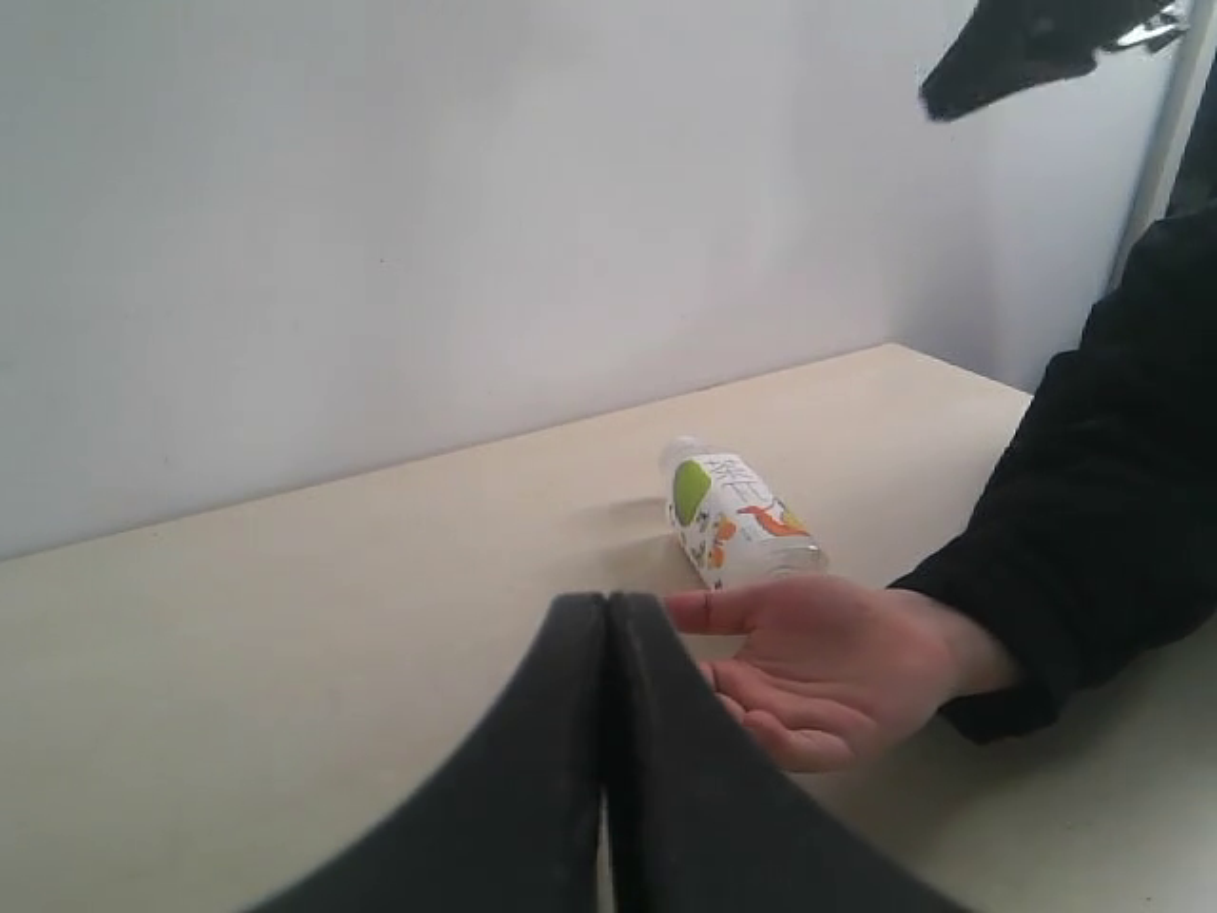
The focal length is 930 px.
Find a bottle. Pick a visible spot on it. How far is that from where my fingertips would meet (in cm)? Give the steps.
Where the fingertips would meet: at (617, 663), depth ≈ 12.0 cm
Bottle: at (733, 514), depth ≈ 58.1 cm
Forward = object depth - fingertip depth = 58.1 - 12.0 = 46.1 cm
Right of the fingertips ≈ 7.8 cm
Down from the fingertips ≈ 3.0 cm
Distance = sqrt(forward^2 + right^2 + down^2) = sqrt(46.1^2 + 7.8^2 + 3.0^2) = 46.9 cm
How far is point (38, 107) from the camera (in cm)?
51.3
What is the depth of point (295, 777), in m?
0.446
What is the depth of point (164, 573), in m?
0.586
